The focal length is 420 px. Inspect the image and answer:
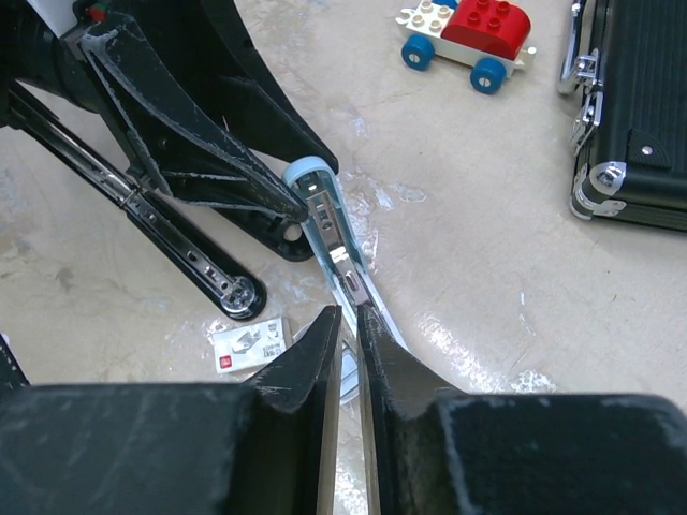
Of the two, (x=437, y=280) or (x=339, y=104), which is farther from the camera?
(x=339, y=104)

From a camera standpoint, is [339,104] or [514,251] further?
[339,104]

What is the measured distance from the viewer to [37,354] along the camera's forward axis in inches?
13.60

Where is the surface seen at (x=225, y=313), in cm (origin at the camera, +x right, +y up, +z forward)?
(-9.7, -3.8, 32.4)

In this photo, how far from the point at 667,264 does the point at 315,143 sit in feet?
0.849

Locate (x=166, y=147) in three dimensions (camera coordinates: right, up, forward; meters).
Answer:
(-0.097, 0.061, 0.220)

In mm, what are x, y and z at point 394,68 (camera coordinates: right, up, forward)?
(38, 175, 374)

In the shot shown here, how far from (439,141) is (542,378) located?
0.198m

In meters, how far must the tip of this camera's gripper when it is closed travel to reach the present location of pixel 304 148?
0.127

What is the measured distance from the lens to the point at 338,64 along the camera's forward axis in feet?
1.261

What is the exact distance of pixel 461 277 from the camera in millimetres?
313

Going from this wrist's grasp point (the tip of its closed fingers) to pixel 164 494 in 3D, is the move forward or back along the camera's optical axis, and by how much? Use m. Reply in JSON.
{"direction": "back", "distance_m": 0.114}

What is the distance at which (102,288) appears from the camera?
0.354m

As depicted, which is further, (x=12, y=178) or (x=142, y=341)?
(x=12, y=178)

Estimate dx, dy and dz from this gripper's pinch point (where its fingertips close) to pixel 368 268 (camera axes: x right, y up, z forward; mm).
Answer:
(14, 14, 176)

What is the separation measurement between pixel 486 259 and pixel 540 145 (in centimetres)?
10.5

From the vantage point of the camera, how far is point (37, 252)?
37.5 centimetres

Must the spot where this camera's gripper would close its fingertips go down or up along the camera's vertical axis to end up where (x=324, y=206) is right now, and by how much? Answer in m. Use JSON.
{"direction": "up", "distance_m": 0.051}

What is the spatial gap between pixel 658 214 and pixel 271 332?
273 mm

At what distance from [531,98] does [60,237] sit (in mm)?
427

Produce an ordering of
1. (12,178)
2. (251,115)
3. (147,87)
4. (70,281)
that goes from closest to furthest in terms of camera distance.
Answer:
(147,87), (251,115), (70,281), (12,178)

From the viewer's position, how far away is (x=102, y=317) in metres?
0.347

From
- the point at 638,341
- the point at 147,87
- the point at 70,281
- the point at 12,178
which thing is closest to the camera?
the point at 147,87

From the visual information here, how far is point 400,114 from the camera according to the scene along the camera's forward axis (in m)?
0.360

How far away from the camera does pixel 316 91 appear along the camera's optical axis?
0.379 m

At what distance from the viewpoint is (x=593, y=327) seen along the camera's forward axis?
290 mm

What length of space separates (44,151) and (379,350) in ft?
1.478
